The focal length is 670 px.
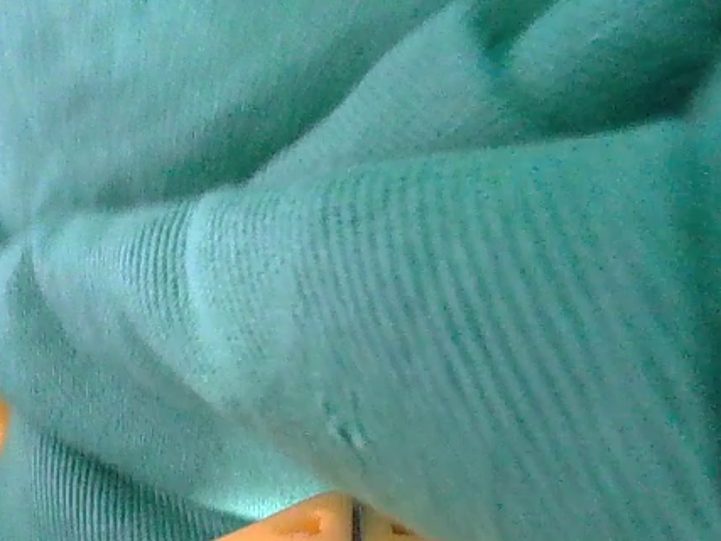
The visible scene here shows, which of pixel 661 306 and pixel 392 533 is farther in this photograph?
pixel 392 533

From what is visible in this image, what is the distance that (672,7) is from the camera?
2.74 inches

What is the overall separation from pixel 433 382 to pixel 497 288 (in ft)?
0.035

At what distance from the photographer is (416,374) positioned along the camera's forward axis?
6.2 cm

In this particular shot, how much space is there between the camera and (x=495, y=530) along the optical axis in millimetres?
61

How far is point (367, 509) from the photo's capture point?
0.082 metres

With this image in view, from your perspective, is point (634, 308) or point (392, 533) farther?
point (392, 533)

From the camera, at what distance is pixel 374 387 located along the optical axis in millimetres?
65

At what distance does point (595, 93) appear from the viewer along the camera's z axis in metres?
0.075

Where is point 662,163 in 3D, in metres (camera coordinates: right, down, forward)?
(0.027, -0.010, 0.059)

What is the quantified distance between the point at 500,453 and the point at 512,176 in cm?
2.5

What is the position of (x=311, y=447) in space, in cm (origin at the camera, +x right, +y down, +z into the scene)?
(-0.5, 1.9, 7.2)

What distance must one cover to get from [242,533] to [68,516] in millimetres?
58

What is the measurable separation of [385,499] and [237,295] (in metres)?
0.027

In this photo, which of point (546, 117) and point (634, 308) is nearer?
point (634, 308)

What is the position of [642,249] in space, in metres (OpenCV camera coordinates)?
(0.024, -0.002, 0.057)

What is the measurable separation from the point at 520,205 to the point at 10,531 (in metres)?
0.117

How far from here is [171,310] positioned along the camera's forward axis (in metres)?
0.083

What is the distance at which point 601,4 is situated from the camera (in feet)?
0.241

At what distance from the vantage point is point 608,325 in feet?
0.184
